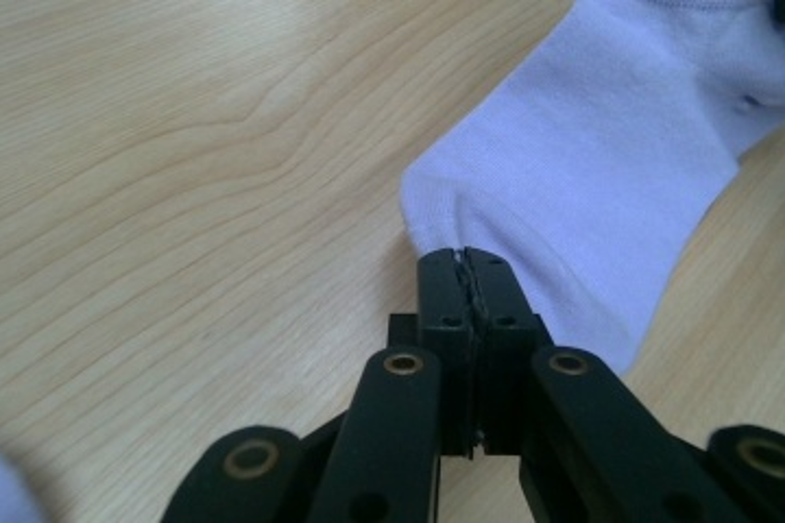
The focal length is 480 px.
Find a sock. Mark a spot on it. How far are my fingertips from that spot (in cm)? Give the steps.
Where the fingertips would meet: pixel (450, 293), depth ≈ 11.4 cm
Sock: pixel (574, 177), depth ≈ 16.2 cm
Ahead = object depth - fingertip depth = 16.2 - 11.4 = 4.8 cm
Right of the fingertips ≈ 4.7 cm
Down from the fingertips ≈ -3.6 cm
Total distance = sqrt(ahead^2 + right^2 + down^2) = sqrt(4.8^2 + 4.7^2 + (-3.6)^2) = 7.6 cm
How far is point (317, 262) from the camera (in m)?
0.15
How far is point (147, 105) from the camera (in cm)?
17.0
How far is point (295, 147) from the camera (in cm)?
17.1
